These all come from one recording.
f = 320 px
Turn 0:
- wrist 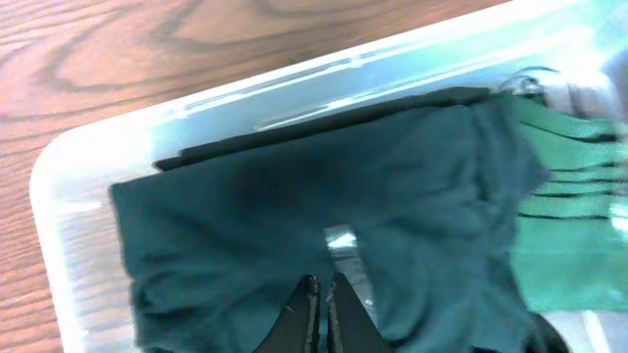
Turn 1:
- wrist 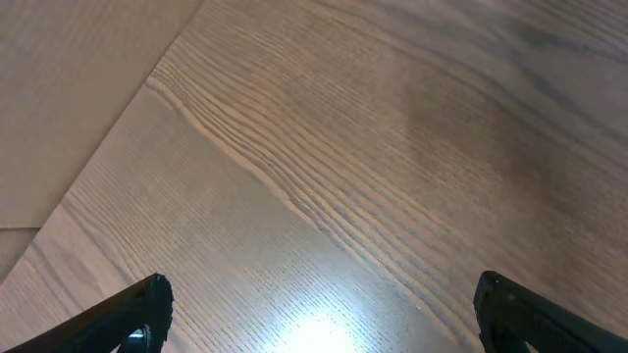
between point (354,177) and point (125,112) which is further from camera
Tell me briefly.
Point (125,112).

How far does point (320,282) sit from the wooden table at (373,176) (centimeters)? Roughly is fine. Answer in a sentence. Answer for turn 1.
It's about 12 cm.

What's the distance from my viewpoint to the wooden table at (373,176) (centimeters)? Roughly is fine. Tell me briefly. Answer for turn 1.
Somewhere near 32 cm.

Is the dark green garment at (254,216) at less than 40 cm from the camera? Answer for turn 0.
Yep

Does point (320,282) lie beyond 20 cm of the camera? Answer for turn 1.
Yep

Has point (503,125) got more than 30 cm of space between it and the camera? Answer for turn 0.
Nope

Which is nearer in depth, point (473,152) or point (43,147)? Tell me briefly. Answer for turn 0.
Should be point (473,152).

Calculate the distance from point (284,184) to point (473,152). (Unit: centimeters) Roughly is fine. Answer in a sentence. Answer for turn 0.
They're about 11 cm apart.

